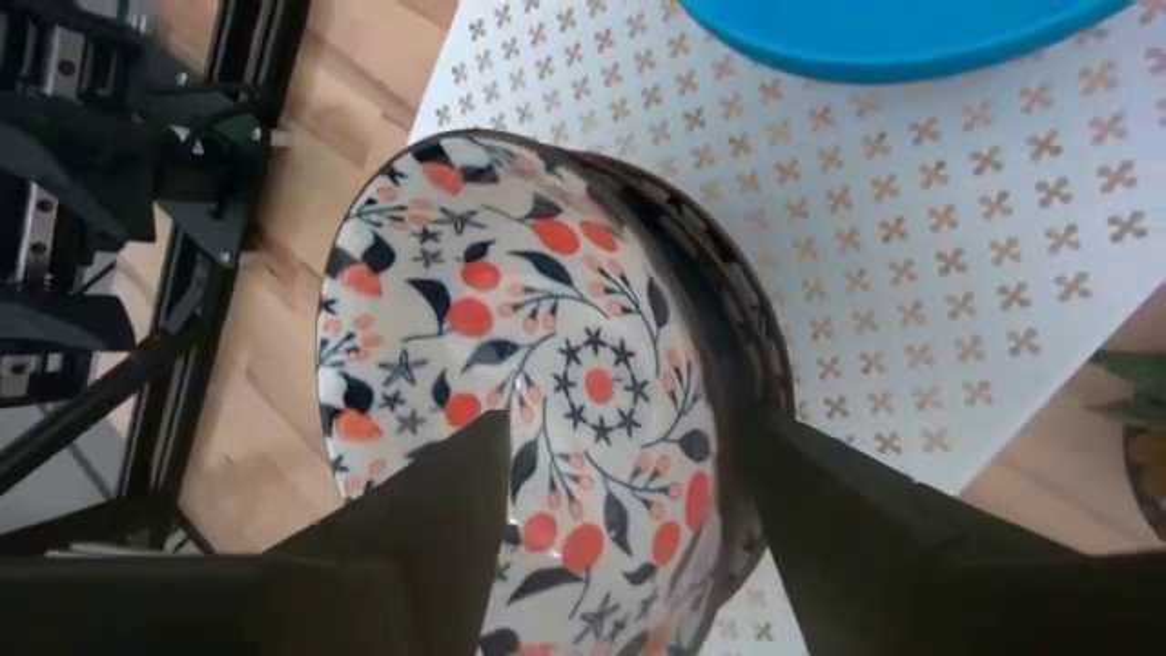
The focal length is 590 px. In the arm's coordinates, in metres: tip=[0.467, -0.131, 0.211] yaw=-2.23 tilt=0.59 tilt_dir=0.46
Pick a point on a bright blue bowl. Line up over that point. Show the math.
Bright blue bowl: pixel (864, 42)
Spot straight below the gripper: (749, 368)
Error right in the picture ≈ 0.034 m
Error up in the picture ≈ 0.069 m
Picture right, in the arm's axes = (cos(yaw), sin(yaw)) = (cos(-2.23), sin(-2.23)) = (-0.612, -0.790)
Picture up, in the arm's axes = (-sin(yaw), cos(yaw)) = (0.790, -0.612)
Move = error right * picture right + error up * picture up = 0.034 * (-0.612, -0.790) + 0.069 * (0.790, -0.612) = (0.034, -0.069) m
Goal = tip + move = (0.467, -0.131) + (0.034, -0.069) = (0.501, -0.200) m
Distance to move = sqrt(0.034^2 + (-0.069)^2) = 0.077 m
Already lined up (within 0.02 m)? 0.077 >= 0.02, so no
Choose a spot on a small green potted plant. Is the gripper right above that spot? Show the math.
Small green potted plant: pixel (1139, 367)
Spot straight below the gripper: (749, 368)
Error right in the picture ≈ 0.102 m
Error up in the picture ≈ 0.001 m
Picture right, in the arm's axes = (cos(yaw), sin(yaw)) = (cos(-2.23), sin(-2.23)) = (-0.612, -0.790)
Picture up, in the arm's axes = (-sin(yaw), cos(yaw)) = (0.790, -0.612)
Move = error right * picture right + error up * picture up = 0.102 * (-0.612, -0.790) + 0.001 * (0.790, -0.612) = (-0.062, -0.081) m
Goal = tip + move = (0.467, -0.131) + (-0.062, -0.081) = (0.405, -0.212) m
Distance to move = sqrt((-0.062)^2 + (-0.081)^2) = 0.102 m
Lined up (within 0.02 m)? 0.102 >= 0.02, so no
